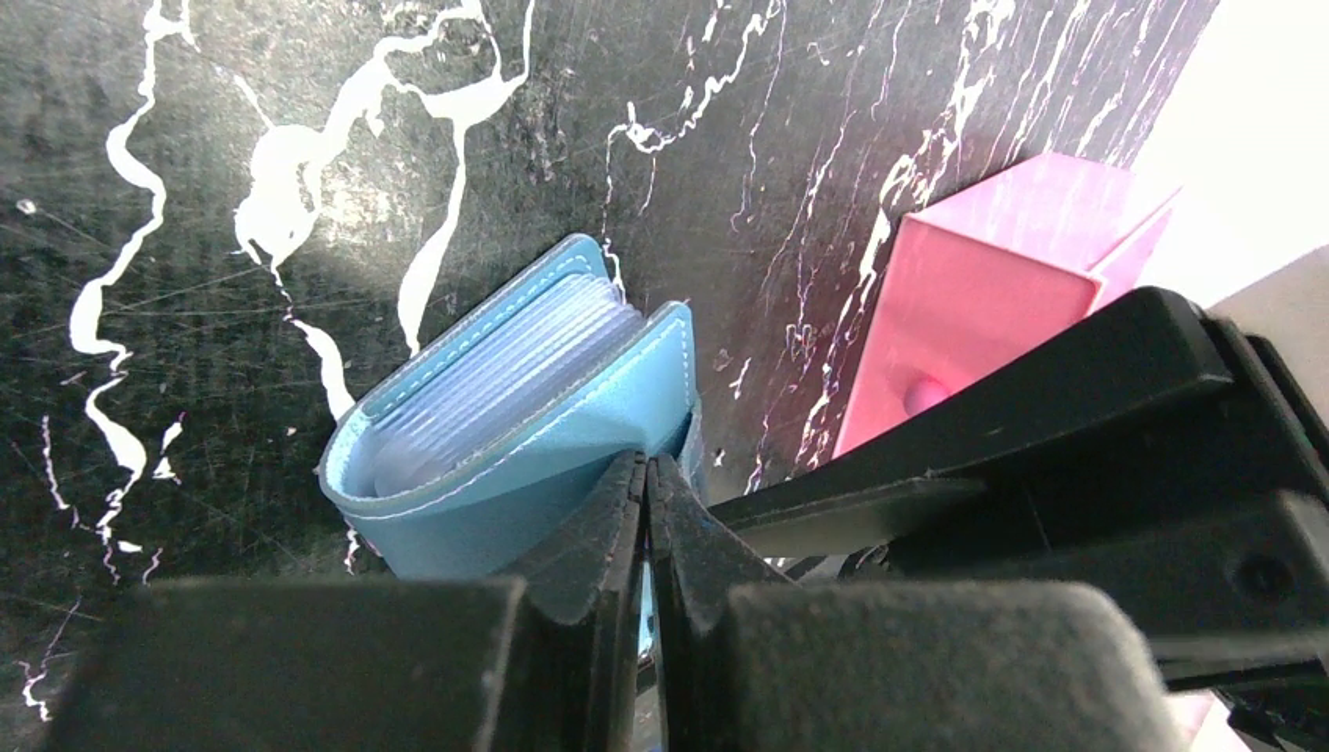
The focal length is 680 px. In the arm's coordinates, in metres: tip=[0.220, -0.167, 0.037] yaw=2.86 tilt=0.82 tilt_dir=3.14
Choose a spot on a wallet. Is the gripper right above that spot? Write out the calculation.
Wallet: pixel (467, 455)
Spot straight below the gripper: (556, 402)
Offset right in the image: about -0.034 m
Offset up in the image: about 0.020 m, after correcting for the viewing angle (in raw pixels, the point is below the landing spot)
Image right, in the arm's axes = (cos(yaw), sin(yaw)) = (cos(2.86), sin(2.86)) = (-0.961, 0.278)
Image up, in the arm's axes = (-sin(yaw), cos(yaw)) = (-0.278, -0.961)
Move = offset right * image right + offset up * image up = -0.034 * (-0.961, 0.278) + 0.020 * (-0.278, -0.961) = (0.027, -0.029) m
Target = tip + move = (0.220, -0.167) + (0.027, -0.029) = (0.247, -0.196) m
Length of the move = sqrt(0.027^2 + (-0.029)^2) = 0.040 m
Lined up (within 0.02 m)? 0.040 >= 0.02, so no
